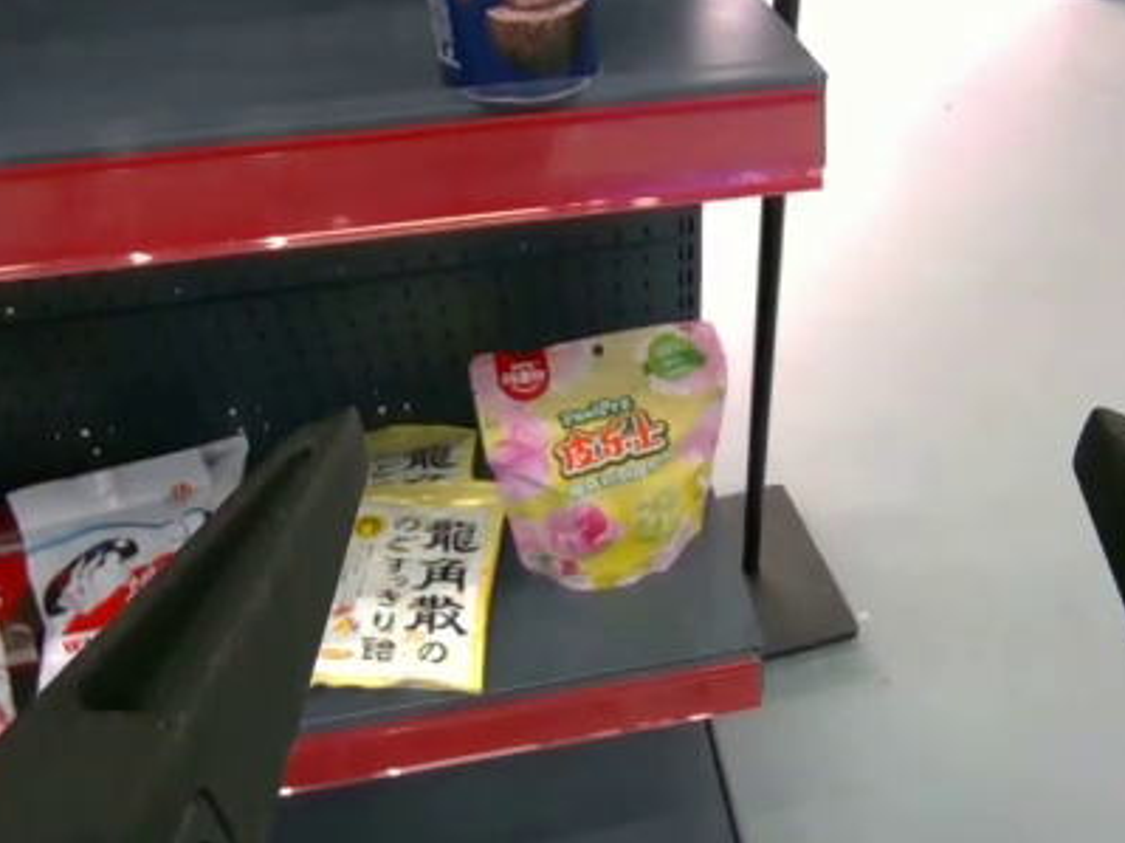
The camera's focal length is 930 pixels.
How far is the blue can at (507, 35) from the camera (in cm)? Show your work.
Physical span ≈ 6.0 cm
Opposite edges: (438, 35), (596, 35)
Span in pixels = 596 − 438 = 158 px
Distance from the camera = focal length × physical span ÷ span in pixels = 930 × 6.0 ÷ 158 = 35.3 cm
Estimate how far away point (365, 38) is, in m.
0.423
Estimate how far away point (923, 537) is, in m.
1.459
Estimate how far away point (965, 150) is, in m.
2.239
